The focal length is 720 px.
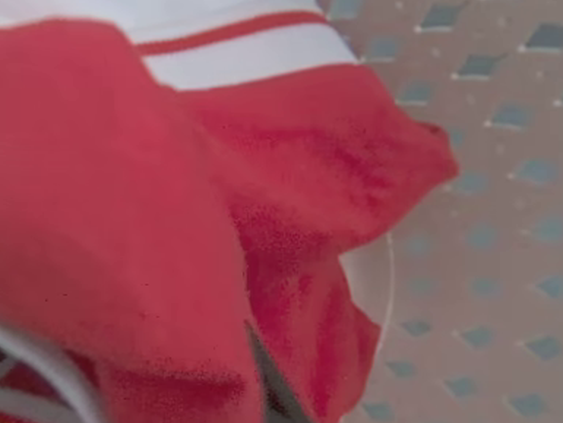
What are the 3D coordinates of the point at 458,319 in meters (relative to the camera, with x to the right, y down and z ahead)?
(0.036, 0.023, 0.160)

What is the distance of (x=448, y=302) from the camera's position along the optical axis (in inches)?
6.42

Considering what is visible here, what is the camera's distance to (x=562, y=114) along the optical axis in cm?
13.9

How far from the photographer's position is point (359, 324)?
0.537 ft

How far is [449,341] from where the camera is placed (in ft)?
0.53

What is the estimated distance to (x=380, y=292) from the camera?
0.17 meters

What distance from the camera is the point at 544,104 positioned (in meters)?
0.14

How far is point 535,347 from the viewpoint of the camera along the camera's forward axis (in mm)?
146

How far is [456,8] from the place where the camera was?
14.0cm

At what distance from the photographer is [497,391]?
148mm
